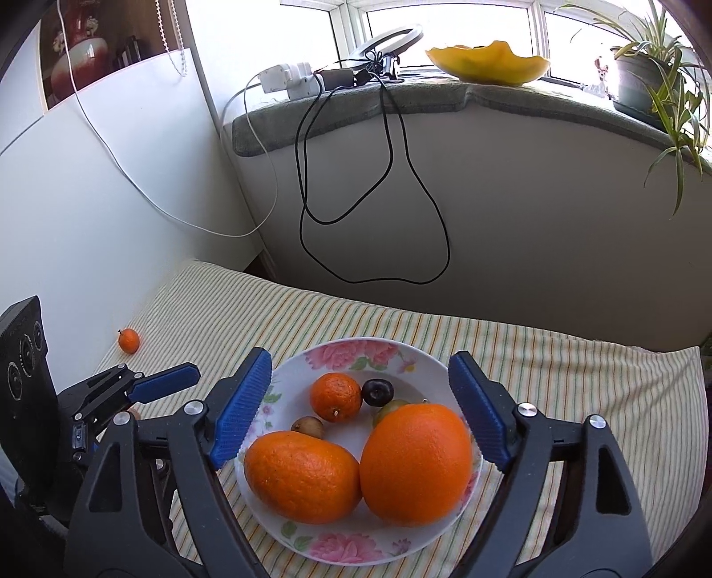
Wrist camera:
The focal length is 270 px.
What is the direct line distance between the surface at 399,271 and the surface at 534,85? Tell me briefly.
Answer: roughly 41.6 cm
What is the direct line distance between the surface at 307,485 and the surface at 289,288? Tell me briefly.
Answer: roughly 24.8 cm
What is the direct line distance between the surface at 467,367 and the surface at 564,175? Tell me briefly.
Answer: roughly 32.4 cm
Does the surface at 564,175 sit beyond the 12 cm mark from the camera? (Y/N)
Answer: Y
depth from camera for the surface at 399,271
Tell me briefly.
Answer: 50.1 cm from the camera.
